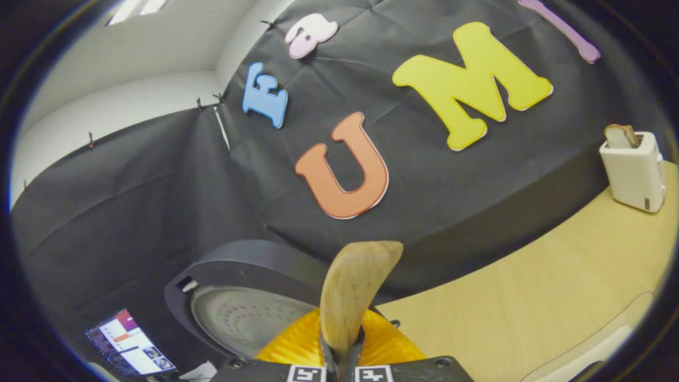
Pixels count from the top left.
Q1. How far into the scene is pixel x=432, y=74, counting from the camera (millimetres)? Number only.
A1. 522

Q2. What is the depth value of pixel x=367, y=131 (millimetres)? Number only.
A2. 679

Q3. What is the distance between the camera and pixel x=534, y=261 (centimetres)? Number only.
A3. 39.0

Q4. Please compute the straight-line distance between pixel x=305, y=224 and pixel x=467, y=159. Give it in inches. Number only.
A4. 24.4

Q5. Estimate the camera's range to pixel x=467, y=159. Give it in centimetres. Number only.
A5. 54.0

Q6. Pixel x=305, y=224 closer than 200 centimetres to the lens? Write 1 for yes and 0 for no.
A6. 1

